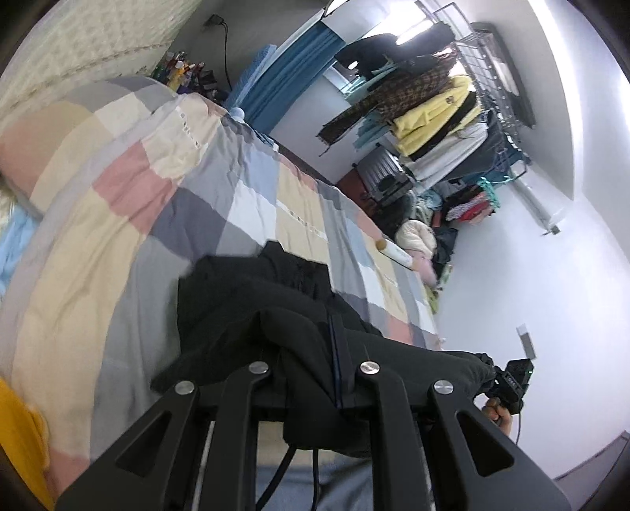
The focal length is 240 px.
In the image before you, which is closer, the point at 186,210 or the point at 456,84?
the point at 186,210

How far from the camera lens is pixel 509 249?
68.91 inches

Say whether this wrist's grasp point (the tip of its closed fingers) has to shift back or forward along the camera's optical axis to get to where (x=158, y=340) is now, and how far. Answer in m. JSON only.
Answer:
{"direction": "forward", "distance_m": 0.194}

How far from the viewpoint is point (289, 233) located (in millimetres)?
770

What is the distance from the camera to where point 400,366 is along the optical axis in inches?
5.03

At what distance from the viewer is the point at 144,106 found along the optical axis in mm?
431

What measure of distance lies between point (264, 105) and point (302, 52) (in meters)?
0.594

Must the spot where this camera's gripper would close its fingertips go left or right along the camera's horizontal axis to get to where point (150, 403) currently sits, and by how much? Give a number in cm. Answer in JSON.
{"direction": "left", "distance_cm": 24.5}

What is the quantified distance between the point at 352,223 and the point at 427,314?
72.0 centimetres

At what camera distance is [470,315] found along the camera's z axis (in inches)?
73.41

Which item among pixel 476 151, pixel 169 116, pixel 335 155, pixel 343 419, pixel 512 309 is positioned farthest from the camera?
pixel 335 155

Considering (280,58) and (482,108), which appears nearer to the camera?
(482,108)

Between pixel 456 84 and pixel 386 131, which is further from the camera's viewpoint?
pixel 386 131

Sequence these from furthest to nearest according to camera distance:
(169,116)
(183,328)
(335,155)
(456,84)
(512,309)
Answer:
1. (335,155)
2. (512,309)
3. (456,84)
4. (169,116)
5. (183,328)

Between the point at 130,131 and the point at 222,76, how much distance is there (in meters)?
0.941

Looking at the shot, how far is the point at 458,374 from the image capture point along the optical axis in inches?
5.15

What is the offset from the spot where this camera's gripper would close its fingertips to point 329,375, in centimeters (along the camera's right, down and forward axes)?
(0.7, 0.9, -4.8)

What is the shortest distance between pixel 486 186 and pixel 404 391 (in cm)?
240.0

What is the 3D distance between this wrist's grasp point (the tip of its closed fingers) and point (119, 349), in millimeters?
346

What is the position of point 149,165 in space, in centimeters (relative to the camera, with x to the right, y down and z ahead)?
(-38.5, -22.2, 44.9)

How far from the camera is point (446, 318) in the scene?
2052 mm

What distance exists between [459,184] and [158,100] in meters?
2.527

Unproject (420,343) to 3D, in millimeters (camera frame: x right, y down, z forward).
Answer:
(535, 418, 1057)

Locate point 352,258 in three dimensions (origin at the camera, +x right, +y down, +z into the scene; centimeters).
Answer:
(15.6, -0.4, 93.7)

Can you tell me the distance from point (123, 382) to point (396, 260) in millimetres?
1284

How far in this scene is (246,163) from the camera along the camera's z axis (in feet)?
2.481

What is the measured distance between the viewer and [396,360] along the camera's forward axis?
0.130 metres
